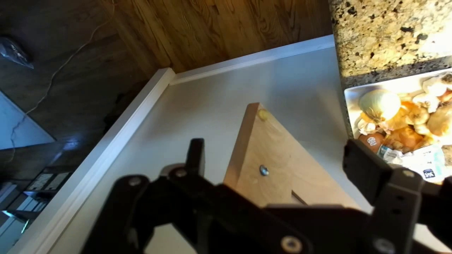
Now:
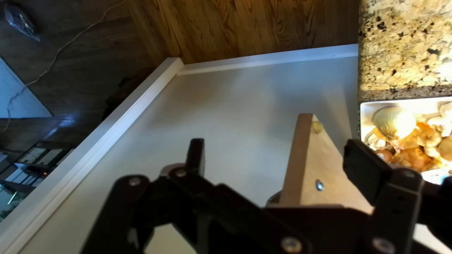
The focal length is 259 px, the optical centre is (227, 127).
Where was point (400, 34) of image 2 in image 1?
[371, 17]
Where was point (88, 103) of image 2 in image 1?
[88, 123]
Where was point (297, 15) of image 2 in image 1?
[279, 11]
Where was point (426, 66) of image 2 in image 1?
[402, 45]
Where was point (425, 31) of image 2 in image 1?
[395, 10]
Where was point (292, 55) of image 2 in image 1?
[280, 51]
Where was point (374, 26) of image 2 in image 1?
[344, 12]
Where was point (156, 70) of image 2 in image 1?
[149, 82]
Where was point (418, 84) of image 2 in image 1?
[398, 64]
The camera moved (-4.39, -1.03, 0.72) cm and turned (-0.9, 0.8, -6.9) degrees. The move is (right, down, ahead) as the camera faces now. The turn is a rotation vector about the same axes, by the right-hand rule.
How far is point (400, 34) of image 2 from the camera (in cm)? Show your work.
Match in image 1: (371, 17)
Lens distortion: small
Corrected for the turn = (371, 17) rotated by (0.9, -0.8, 6.9) degrees = (380, 31)
Shift in x = 380 - 400 = -20 px
Pixels from centre = 380 - 227 = 153 px
Depth = (focal length × move right - pixels from centre × move ahead) / shift = (259 × (-4.39) - 153 × 0.72) / (-20) = (-1137.01 - 110.16) / (-20) = -1247.17 / (-20) = 62.4 cm
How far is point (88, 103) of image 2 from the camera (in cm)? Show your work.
Match in image 1: (88, 123)
Lens distortion: small
Corrected for the turn = (88, 123) rotated by (0.9, -0.8, 6.9) degrees = (85, 102)
Shift in x = 85 - 88 = -3 px, too small to triangulate
Depth ≈ 305.4 cm
